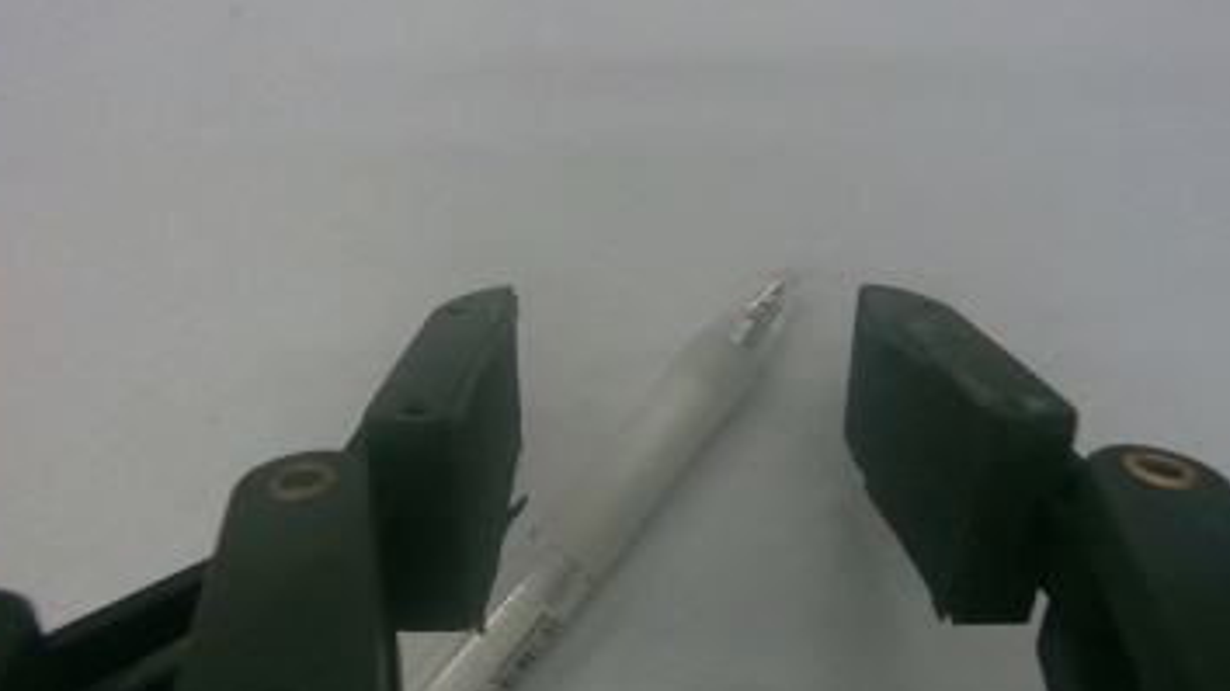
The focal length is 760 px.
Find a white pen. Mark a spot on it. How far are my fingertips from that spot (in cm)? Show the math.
Where the fingertips would meet: pixel (690, 394), depth ≈ 11.2 cm
White pen: pixel (568, 550), depth ≈ 11.1 cm
Ahead = object depth - fingertip depth = 11.1 - 11.2 = -0.1 cm
Right of the fingertips ≈ -1.8 cm
Down from the fingertips ≈ 2.3 cm
Distance = √(ahead² + right² + down²) = √((-0.1)² + (-1.8)² + 2.3²) = 2.9 cm
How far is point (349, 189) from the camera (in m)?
0.138
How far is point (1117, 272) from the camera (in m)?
0.124
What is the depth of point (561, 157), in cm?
13.8
